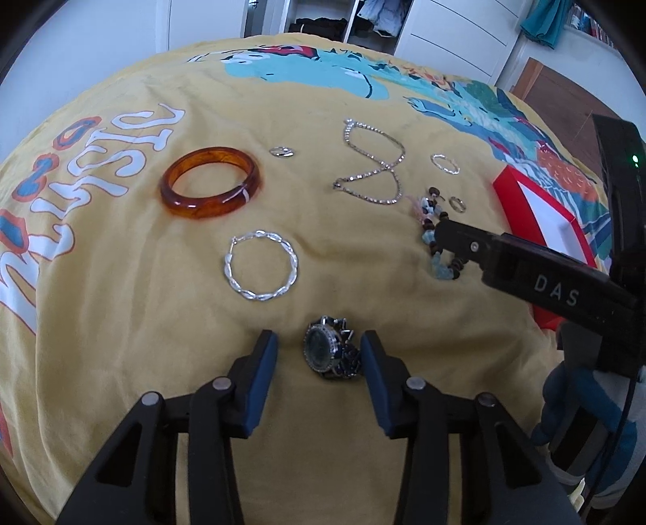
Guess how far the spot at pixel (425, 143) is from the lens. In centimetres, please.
Approximately 26.4 cm.
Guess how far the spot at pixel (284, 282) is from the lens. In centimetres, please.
Approximately 12.6 cm.
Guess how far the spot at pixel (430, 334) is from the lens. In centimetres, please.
Approximately 12.6 cm.
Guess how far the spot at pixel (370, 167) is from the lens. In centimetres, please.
Approximately 20.3 cm.
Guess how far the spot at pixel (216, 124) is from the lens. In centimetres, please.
Approximately 19.9 cm.
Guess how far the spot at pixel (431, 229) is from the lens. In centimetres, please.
Approximately 16.8 cm.
